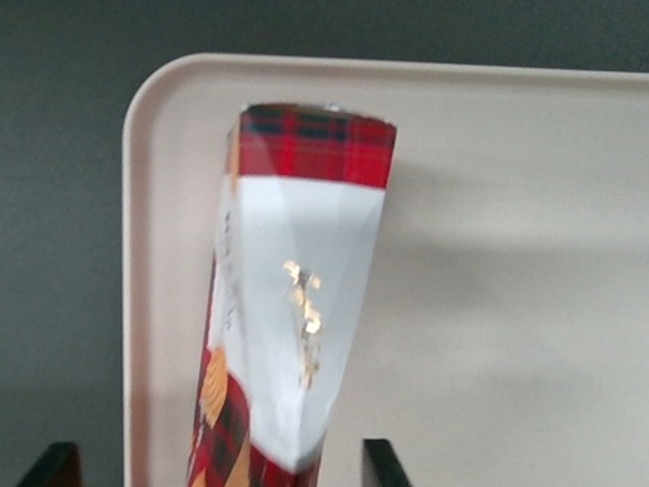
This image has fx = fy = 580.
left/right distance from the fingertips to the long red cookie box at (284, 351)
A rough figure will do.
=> 2 cm to the right
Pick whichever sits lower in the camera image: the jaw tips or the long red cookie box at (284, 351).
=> the jaw tips
